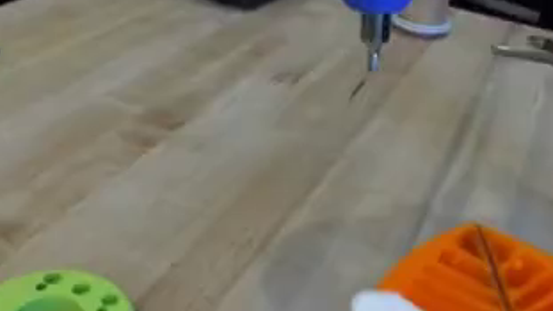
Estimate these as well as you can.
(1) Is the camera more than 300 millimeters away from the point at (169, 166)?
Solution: Yes.
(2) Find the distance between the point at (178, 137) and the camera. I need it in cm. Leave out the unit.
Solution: 55.7
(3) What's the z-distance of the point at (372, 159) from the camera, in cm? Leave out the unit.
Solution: 55.5
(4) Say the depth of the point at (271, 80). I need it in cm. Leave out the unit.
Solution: 67.1
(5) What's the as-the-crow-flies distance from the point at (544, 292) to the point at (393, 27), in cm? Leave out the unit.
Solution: 72.9
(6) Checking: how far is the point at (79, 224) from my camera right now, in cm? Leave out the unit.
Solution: 44.9
